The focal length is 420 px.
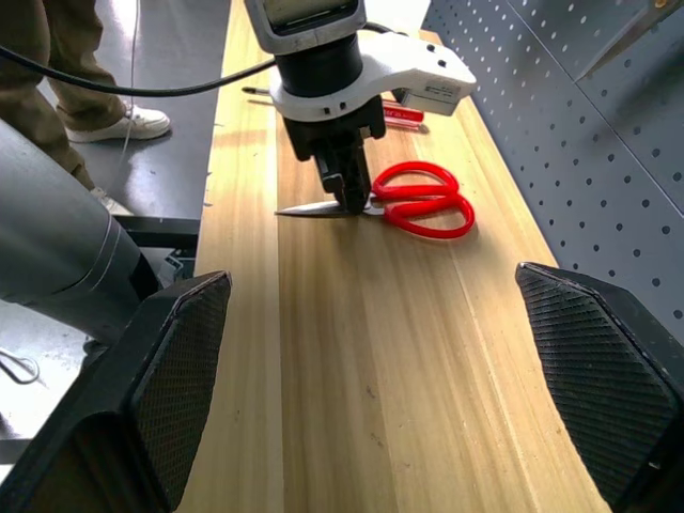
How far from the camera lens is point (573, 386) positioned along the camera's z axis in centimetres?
8.0

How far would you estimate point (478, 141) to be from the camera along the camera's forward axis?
0.441 meters

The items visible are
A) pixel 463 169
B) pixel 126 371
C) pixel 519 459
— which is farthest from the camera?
pixel 463 169

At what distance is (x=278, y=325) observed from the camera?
0.830 feet

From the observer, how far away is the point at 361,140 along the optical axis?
0.262m

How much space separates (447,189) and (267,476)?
0.259 metres

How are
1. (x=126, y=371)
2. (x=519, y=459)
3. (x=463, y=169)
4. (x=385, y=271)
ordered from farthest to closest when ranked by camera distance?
1. (x=463, y=169)
2. (x=385, y=271)
3. (x=519, y=459)
4. (x=126, y=371)

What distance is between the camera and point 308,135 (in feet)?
0.827

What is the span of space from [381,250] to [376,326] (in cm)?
6.6

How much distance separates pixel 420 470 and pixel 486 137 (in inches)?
13.86

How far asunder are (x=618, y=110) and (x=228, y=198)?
0.291 metres

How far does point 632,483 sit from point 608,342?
0.022m

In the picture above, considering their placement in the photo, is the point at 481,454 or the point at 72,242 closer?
the point at 481,454

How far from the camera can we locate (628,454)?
0.065 metres

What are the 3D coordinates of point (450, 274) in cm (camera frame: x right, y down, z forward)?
(8.5, 1.4, 31.7)

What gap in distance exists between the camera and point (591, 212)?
0.329 m

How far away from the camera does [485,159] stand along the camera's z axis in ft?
1.388

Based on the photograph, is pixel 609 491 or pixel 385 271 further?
pixel 385 271

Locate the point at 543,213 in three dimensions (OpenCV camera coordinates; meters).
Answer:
(0.189, -0.039, 0.382)

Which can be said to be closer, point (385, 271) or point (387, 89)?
point (387, 89)

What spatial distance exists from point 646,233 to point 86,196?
0.404 metres

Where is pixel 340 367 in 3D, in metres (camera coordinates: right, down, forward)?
(0.002, 0.065, 0.246)

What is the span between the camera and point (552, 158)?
14.71 inches
